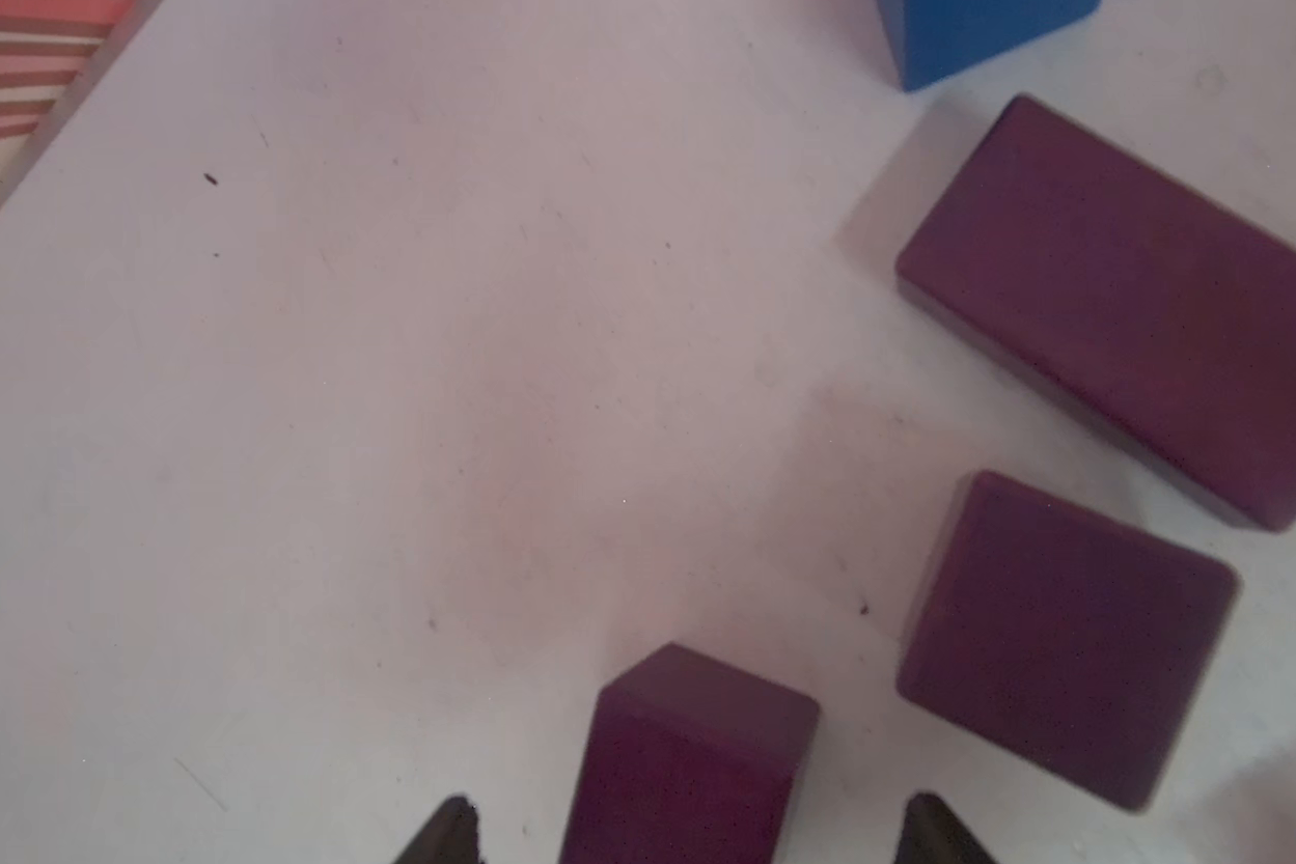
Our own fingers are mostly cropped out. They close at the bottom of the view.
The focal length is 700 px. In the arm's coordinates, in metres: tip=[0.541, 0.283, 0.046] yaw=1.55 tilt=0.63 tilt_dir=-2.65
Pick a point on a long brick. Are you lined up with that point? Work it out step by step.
Long brick: at (1165, 305)
Where the gripper would land if lowered straight down: (701, 820)
Offset right in the image ≈ 0.062 m
Offset up in the image ≈ 0.067 m
Image right, in the arm's axes = (cos(yaw), sin(yaw)) = (cos(1.55), sin(1.55)) = (0.021, 1.000)
Image up, in the arm's axes = (-sin(yaw), cos(yaw)) = (-1.000, 0.021)
Move = offset right × image right + offset up × image up = 0.062 × (0.021, 1.000) + 0.067 × (-1.000, 0.021) = (-0.066, 0.063) m
New position = tip + move = (0.541, 0.283) + (-0.066, 0.063) = (0.475, 0.346) m
Length of the move = √((-0.066)² + 0.063²) = 0.091 m
Lined up (within 0.02 m)? 0.091 ≥ 0.02, so no
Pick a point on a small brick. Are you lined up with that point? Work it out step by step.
Small brick: at (683, 851)
Where the gripper would land if lowered straight down: (701, 820)
Offset right in the image ≈ -0.003 m
Offset up in the image ≈ -0.004 m
Image right, in the arm's axes = (cos(yaw), sin(yaw)) = (cos(1.55), sin(1.55)) = (0.021, 1.000)
Image up, in the arm's axes = (-sin(yaw), cos(yaw)) = (-1.000, 0.021)
Move = offset right × image right + offset up × image up = -0.003 × (0.021, 1.000) + (-0.004) × (-1.000, 0.021) = (0.004, -0.003) m
New position = tip + move = (0.541, 0.283) + (0.004, -0.003) = (0.545, 0.280) m
Length of the move = √(0.004² + (-0.003)²) = 0.005 m
Lined up (within 0.02 m)? 0.005 < 0.02, so yes
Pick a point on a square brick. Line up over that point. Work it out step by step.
Square brick: at (1068, 642)
Where the gripper would land if lowered straight down: (701, 820)
Offset right in the image ≈ 0.046 m
Offset up in the image ≈ 0.027 m
Image right, in the arm's axes = (cos(yaw), sin(yaw)) = (cos(1.55), sin(1.55)) = (0.021, 1.000)
Image up, in the arm's axes = (-sin(yaw), cos(yaw)) = (-1.000, 0.021)
Move = offset right × image right + offset up × image up = 0.046 × (0.021, 1.000) + 0.027 × (-1.000, 0.021) = (-0.026, 0.047) m
New position = tip + move = (0.541, 0.283) + (-0.026, 0.047) = (0.515, 0.330) m
Length of the move = √((-0.026)² + 0.047²) = 0.054 m
Lined up already (within 0.02 m)? 0.054 ≥ 0.02, so no
